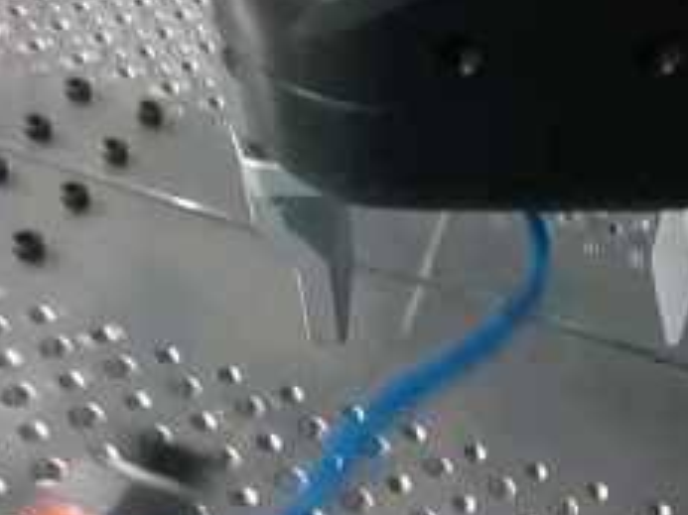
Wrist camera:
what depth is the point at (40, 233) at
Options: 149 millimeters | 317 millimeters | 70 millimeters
317 millimeters

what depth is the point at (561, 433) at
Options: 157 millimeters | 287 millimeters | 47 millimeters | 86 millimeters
287 millimeters

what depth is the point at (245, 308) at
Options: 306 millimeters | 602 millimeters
306 millimeters

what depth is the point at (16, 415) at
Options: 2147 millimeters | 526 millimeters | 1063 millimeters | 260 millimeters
260 millimeters

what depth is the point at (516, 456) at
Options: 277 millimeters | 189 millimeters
277 millimeters

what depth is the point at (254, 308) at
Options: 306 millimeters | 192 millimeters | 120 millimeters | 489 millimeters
306 millimeters

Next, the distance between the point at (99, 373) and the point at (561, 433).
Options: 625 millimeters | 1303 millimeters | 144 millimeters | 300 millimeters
144 millimeters

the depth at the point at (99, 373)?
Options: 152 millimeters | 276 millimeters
276 millimeters

